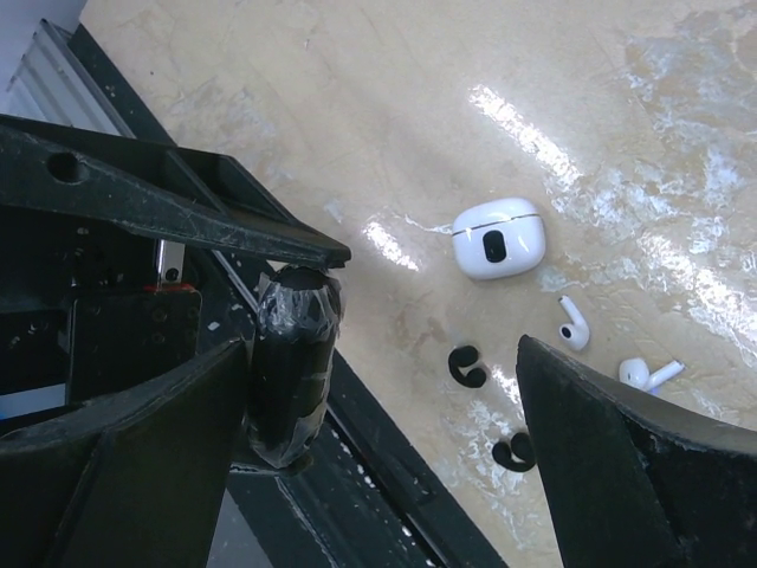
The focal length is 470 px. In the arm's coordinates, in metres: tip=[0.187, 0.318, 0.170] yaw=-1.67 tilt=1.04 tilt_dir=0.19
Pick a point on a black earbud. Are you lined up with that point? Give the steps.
Black earbud: pixel (464, 355)
Spot straight below the gripper: (497, 342)
Gap right in the picture ≈ -0.019 m
Gap up in the picture ≈ -0.008 m
Picture right, in the arm's axes = (cos(yaw), sin(yaw)) = (cos(-1.67), sin(-1.67)) = (-0.099, -0.995)
Picture up, in the arm's axes = (-sin(yaw), cos(yaw)) = (0.995, -0.099)
Move = gap right · picture right + gap up · picture up = -0.019 · (-0.099, -0.995) + (-0.008) · (0.995, -0.099) = (-0.006, 0.020) m
New position = tip + move = (0.187, 0.318) + (-0.006, 0.020) = (0.181, 0.338) m
Length of the move = √((-0.006)² + 0.020²) = 0.021 m
Lined up (within 0.02 m)? 0.021 ≥ 0.02, so no
